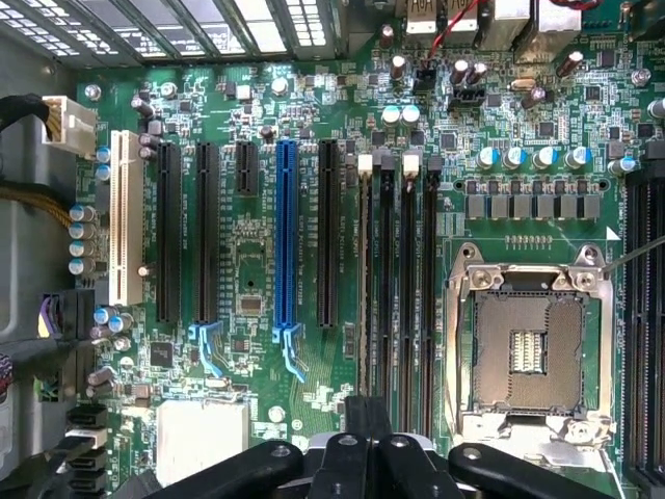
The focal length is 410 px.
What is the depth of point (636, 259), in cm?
18.6
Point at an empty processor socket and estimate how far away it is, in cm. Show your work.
Location: (525, 355)
Endpoints: (527, 411), (530, 292)
Span in the image = √((530 − 527)² + (411 − 292)²) = 119 px
True span ≈ 5.7 cm
Distance from the camera = focal length × true span / span in the image = 410 × 5.7 / 119 = 19.6 cm
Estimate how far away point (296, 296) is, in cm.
20.6
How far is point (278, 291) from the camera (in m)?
0.200
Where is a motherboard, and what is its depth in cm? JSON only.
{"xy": [250, 282], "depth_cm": 20.8}
